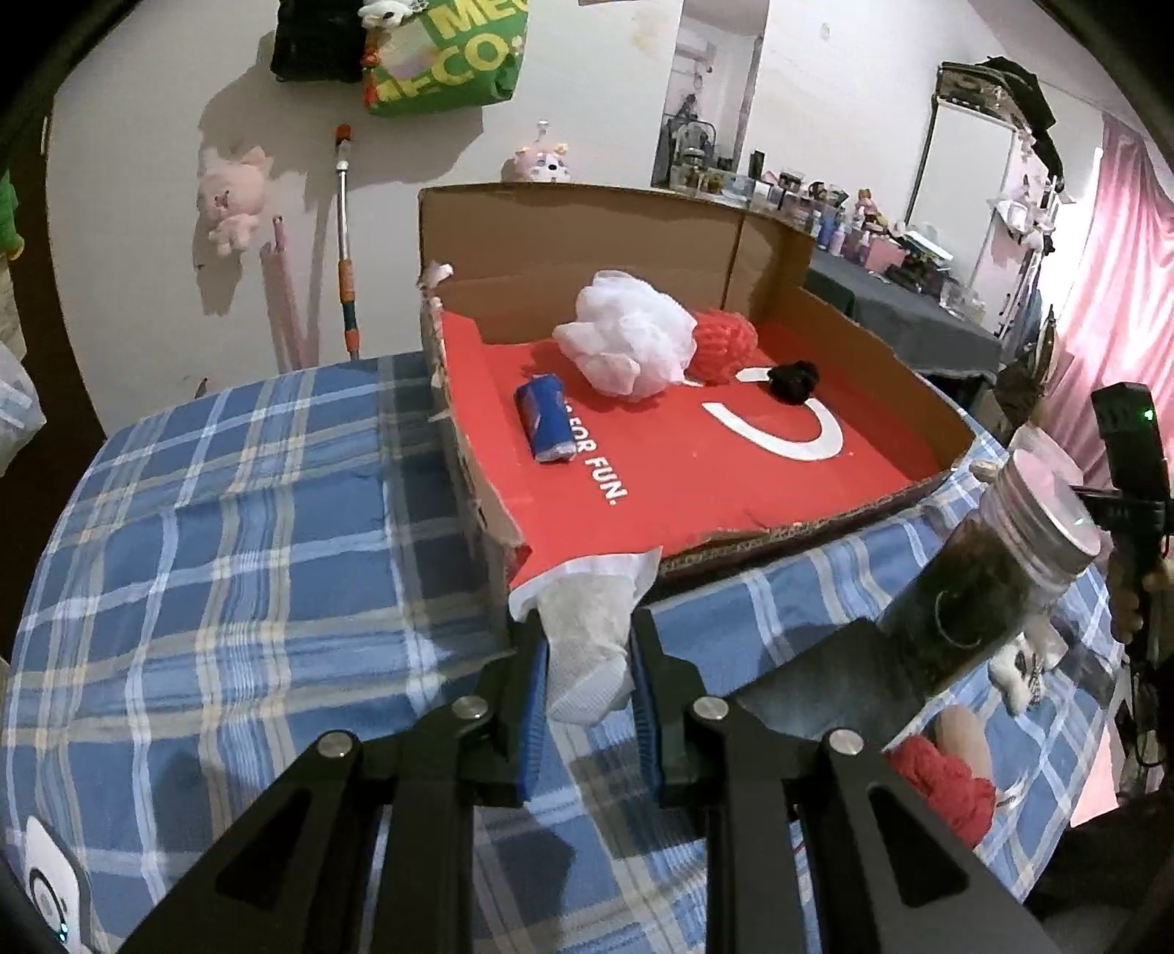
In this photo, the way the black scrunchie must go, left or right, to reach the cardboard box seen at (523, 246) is left.
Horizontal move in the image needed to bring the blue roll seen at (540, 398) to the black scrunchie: right.
